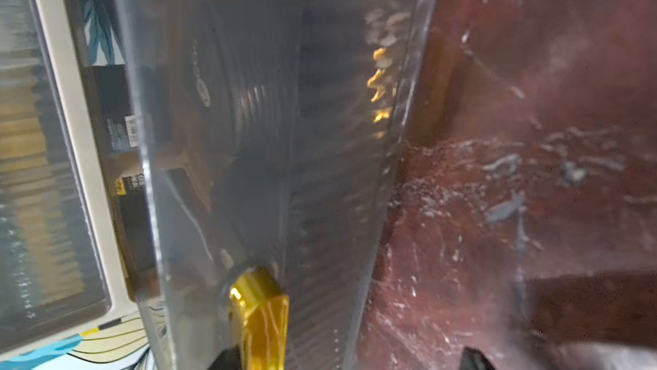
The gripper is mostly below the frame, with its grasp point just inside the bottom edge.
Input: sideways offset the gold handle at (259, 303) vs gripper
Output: Something like 0.8 inches to the left.
